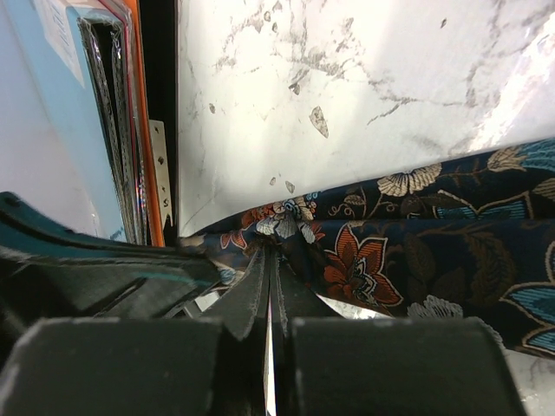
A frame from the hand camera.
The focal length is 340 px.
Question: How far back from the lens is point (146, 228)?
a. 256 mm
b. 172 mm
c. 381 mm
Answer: a. 256 mm

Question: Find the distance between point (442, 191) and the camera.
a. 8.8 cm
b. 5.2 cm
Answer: a. 8.8 cm

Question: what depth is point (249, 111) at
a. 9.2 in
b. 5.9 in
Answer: b. 5.9 in

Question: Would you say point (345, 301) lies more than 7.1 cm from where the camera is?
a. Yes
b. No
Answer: a. Yes

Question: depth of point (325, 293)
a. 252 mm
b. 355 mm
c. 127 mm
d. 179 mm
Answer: c. 127 mm

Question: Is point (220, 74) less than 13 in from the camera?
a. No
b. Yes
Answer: b. Yes

